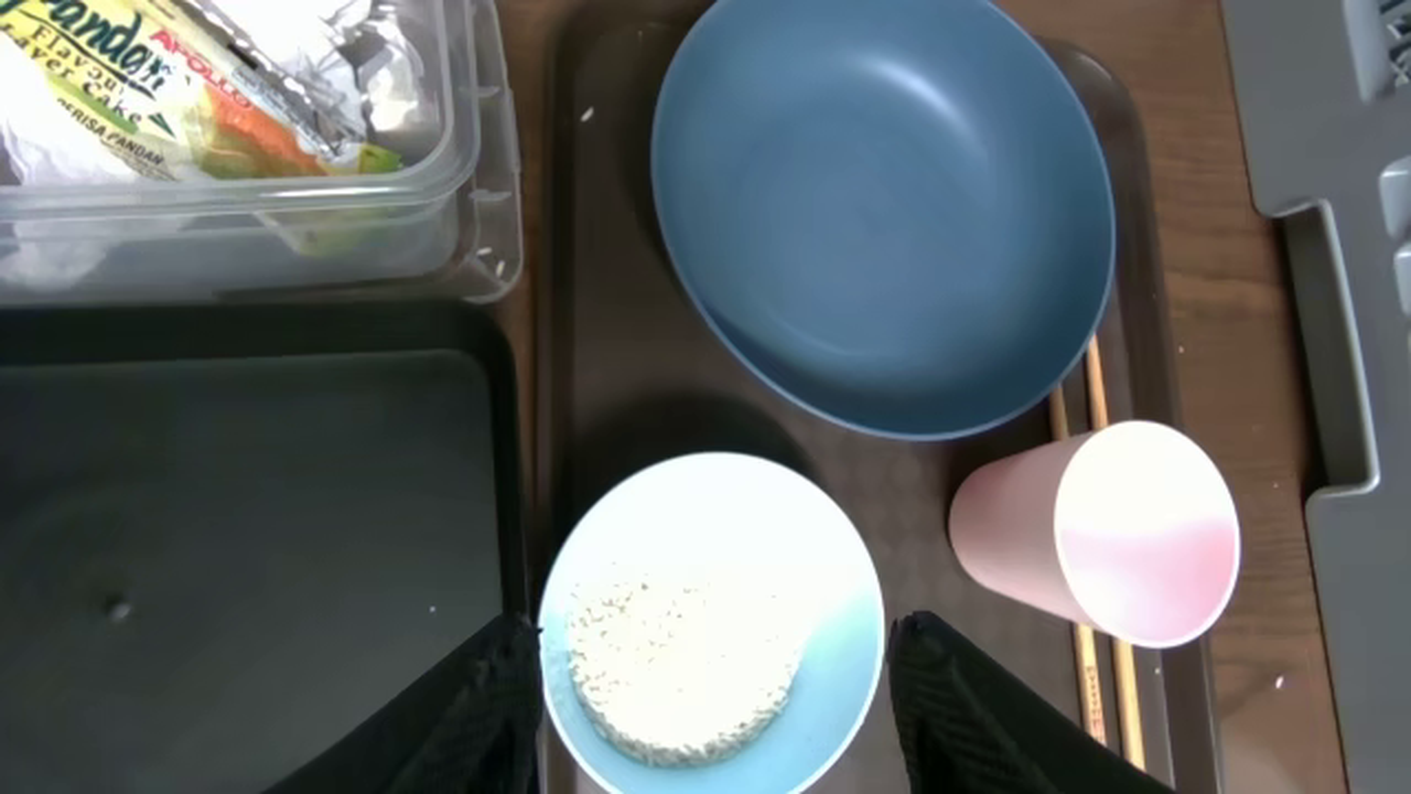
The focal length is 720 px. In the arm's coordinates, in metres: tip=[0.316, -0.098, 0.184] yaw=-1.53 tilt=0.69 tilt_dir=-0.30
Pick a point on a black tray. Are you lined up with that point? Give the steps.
Black tray: at (261, 451)
Spot straight below the gripper: (583, 576)
Offset right in the picture: about -0.113 m
Offset up in the picture: about 0.042 m
Picture right, in the arm's axes = (cos(yaw), sin(yaw)) = (cos(-1.53), sin(-1.53)) = (0.041, -0.999)
Picture up, in the arm's axes = (-sin(yaw), cos(yaw)) = (0.999, 0.041)
Move = offset right * picture right + offset up * picture up = -0.113 * (0.041, -0.999) + 0.042 * (0.999, 0.041) = (0.037, 0.115) m
Target = tip + move = (0.316, -0.098) + (0.037, 0.115) = (0.353, 0.017) m
Length of the move = sqrt(0.037^2 + 0.115^2) = 0.121 m
Lined up (within 0.02 m)? 0.121 >= 0.02, so no
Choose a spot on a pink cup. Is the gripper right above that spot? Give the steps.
Pink cup: at (1094, 526)
Spot straight below the gripper: (583, 576)
Offset right in the picture: about 0.201 m
Offset up in the picture: about 0.020 m
Picture right, in the arm's axes = (cos(yaw), sin(yaw)) = (cos(-1.53), sin(-1.53)) = (0.041, -0.999)
Picture up, in the arm's axes = (-sin(yaw), cos(yaw)) = (0.999, 0.041)
Move = offset right * picture right + offset up * picture up = 0.201 * (0.041, -0.999) + 0.020 * (0.999, 0.041) = (0.028, -0.200) m
Target = tip + move = (0.316, -0.098) + (0.028, -0.200) = (0.344, -0.298) m
Length of the move = sqrt(0.028^2 + (-0.200)^2) = 0.202 m
Lined up (within 0.02 m)? 0.202 >= 0.02, so no
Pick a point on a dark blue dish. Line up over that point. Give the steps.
Dark blue dish: at (878, 173)
Spot straight below the gripper: (583, 576)
Offset right in the picture: about 0.130 m
Offset up in the picture: about 0.181 m
Picture right, in the arm's axes = (cos(yaw), sin(yaw)) = (cos(-1.53), sin(-1.53)) = (0.041, -0.999)
Picture up, in the arm's axes = (-sin(yaw), cos(yaw)) = (0.999, 0.041)
Move = offset right * picture right + offset up * picture up = 0.130 * (0.041, -0.999) + 0.181 * (0.999, 0.041) = (0.186, -0.122) m
Target = tip + move = (0.316, -0.098) + (0.186, -0.122) = (0.502, -0.220) m
Length of the move = sqrt(0.186^2 + (-0.122)^2) = 0.222 m
Already lined up (within 0.02 m)? 0.222 >= 0.02, so no
